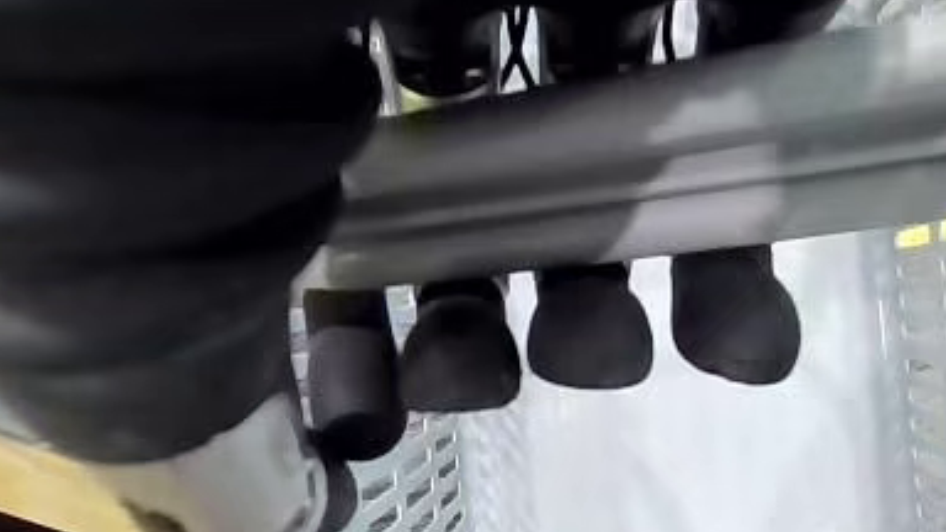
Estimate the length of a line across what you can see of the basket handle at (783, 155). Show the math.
True size: about 2.3 cm
Edge pixels: (769, 49), (795, 236)
Size in the image = sqrt((795 - 769)^2 + (236 - 49)^2) = 189 px
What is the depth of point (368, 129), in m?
0.063
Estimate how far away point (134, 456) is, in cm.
7.5
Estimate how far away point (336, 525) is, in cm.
12.0
